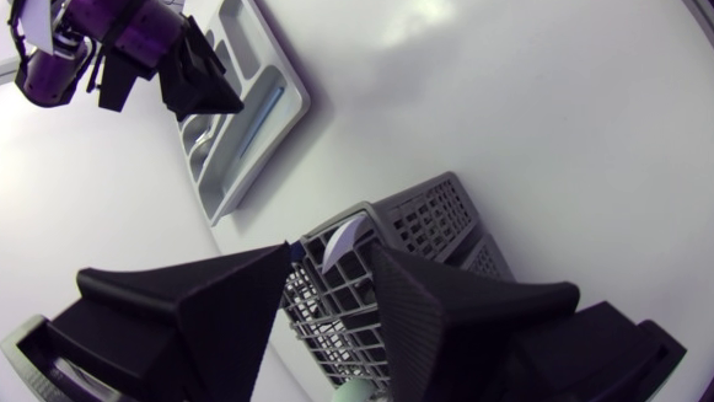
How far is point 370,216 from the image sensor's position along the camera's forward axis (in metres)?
0.137

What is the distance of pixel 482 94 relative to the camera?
0.190 meters

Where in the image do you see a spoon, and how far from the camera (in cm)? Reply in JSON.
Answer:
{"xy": [344, 232], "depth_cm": 13.4}

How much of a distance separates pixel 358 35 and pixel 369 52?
0.025 meters

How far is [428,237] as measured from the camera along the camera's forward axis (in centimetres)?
15.9

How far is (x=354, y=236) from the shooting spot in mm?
138

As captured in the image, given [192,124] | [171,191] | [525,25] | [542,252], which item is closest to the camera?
[525,25]

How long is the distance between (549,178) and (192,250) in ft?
2.430

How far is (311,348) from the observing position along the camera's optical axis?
21.9 centimetres

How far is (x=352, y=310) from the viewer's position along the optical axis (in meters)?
0.165

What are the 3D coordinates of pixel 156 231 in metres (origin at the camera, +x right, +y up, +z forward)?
(-0.514, -0.091, 0.584)

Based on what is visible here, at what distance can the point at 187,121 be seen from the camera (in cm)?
48.2

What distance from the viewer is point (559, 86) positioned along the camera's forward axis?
0.149 meters

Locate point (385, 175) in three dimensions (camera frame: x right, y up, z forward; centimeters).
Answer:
(2.8, 2.5, 27.1)

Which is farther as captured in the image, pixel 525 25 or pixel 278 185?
pixel 278 185

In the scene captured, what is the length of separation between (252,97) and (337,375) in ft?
1.112

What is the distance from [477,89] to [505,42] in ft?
0.150

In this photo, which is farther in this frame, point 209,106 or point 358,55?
point 358,55
